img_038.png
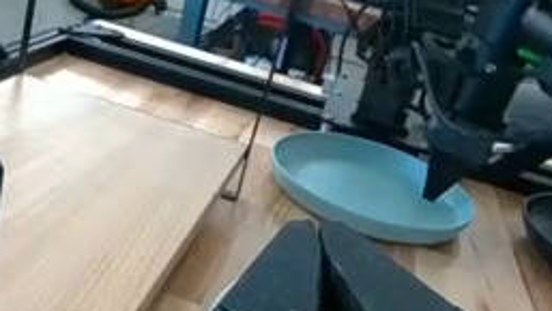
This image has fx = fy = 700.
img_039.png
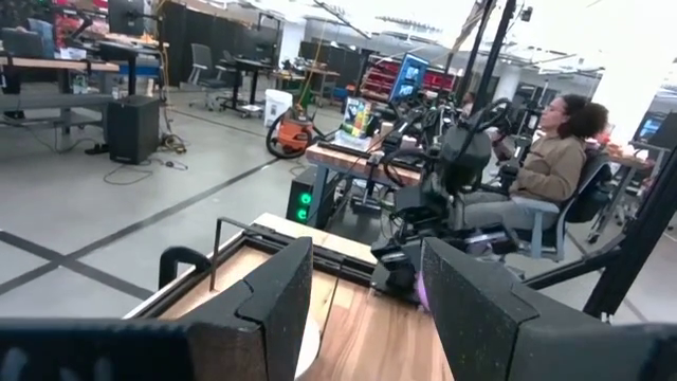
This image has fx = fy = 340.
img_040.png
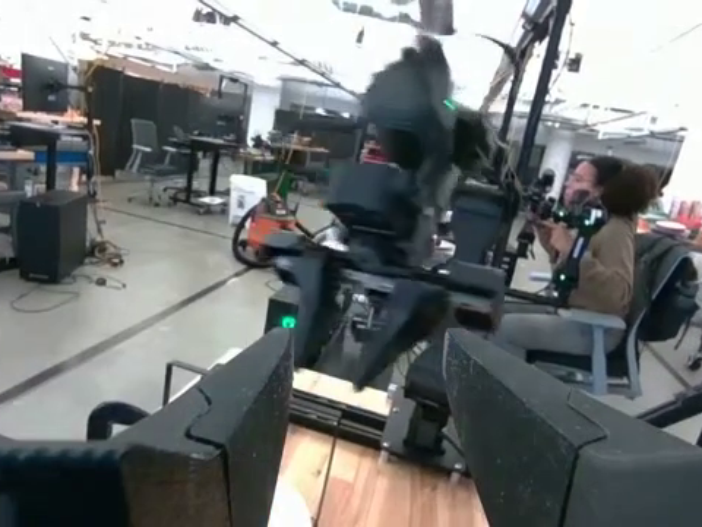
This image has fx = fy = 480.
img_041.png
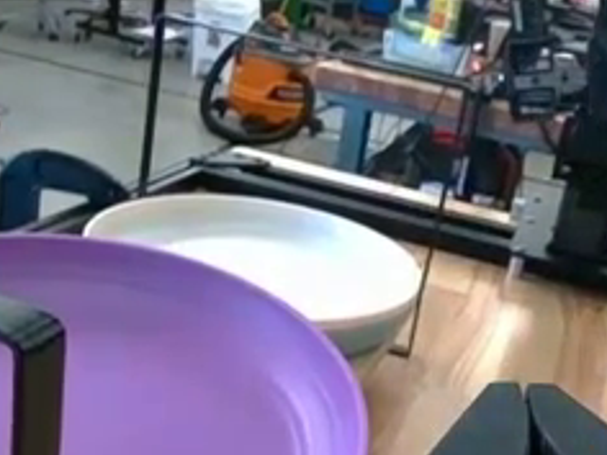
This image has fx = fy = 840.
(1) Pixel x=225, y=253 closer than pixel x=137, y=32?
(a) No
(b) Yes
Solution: (b)
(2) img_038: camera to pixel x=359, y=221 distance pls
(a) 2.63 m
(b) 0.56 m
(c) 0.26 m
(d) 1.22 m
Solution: (b)
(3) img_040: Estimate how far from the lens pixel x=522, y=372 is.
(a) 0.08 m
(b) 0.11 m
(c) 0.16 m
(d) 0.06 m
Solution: (a)
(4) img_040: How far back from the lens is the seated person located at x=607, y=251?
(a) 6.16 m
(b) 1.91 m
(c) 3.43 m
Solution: (b)
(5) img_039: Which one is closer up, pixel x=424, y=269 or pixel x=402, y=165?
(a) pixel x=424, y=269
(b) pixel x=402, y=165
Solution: (a)
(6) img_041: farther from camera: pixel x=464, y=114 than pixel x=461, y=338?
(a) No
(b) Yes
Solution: (b)
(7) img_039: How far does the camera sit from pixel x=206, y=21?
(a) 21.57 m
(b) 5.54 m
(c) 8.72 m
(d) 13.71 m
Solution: (b)
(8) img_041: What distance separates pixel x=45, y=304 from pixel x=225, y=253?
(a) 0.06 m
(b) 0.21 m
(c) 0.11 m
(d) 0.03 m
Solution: (b)
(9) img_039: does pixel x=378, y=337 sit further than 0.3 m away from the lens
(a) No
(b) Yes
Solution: (b)
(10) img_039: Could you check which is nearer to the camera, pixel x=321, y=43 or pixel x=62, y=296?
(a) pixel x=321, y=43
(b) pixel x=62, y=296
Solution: (b)
